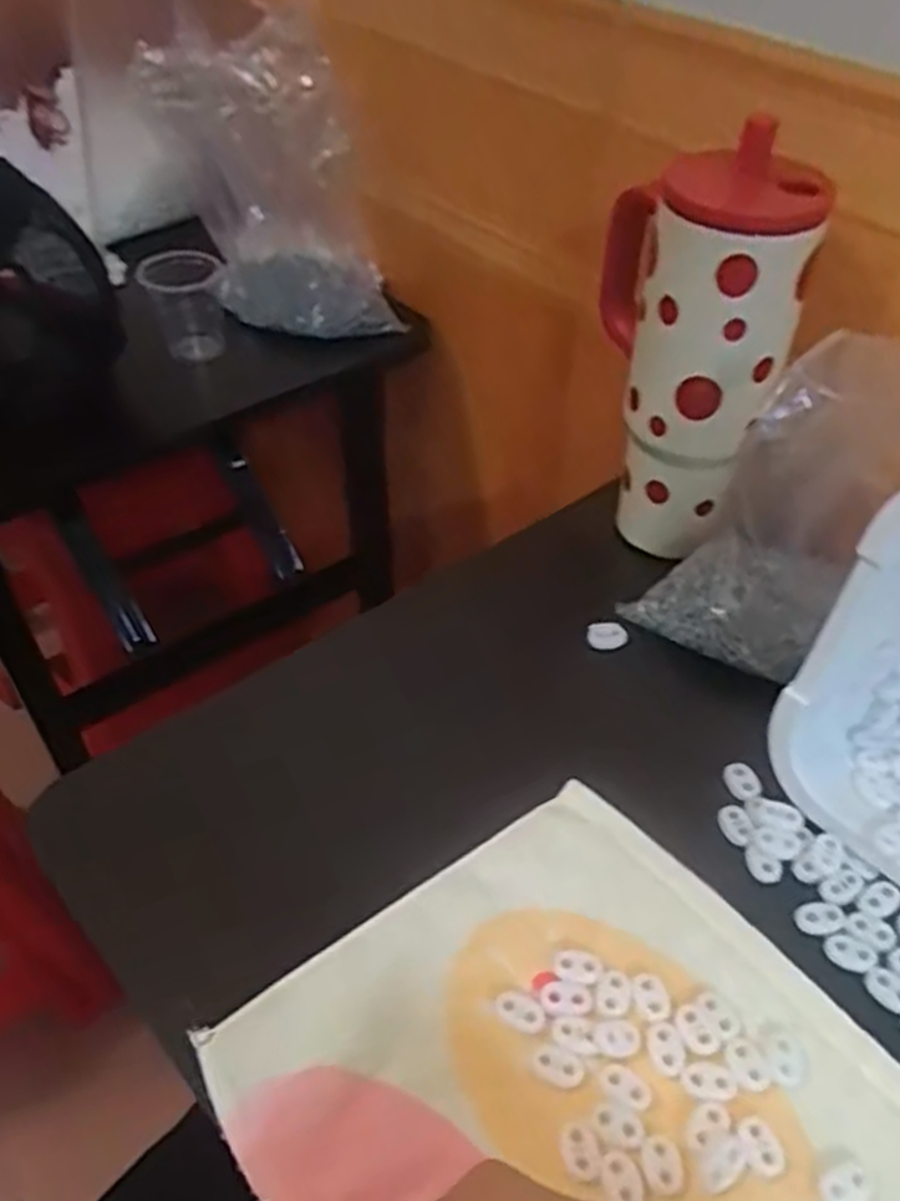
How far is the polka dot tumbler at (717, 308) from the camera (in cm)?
53.7
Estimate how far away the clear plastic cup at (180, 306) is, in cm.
75.6
